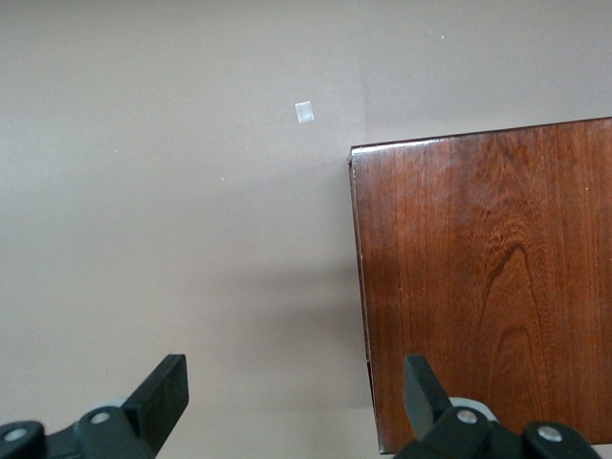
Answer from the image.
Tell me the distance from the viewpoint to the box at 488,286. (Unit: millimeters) 380 mm
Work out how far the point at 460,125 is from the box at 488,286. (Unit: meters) 0.284 m
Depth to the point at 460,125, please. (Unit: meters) 0.557 m
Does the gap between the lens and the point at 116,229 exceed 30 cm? Yes
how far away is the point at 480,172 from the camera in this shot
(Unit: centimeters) 36.4 cm
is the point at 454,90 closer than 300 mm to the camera No
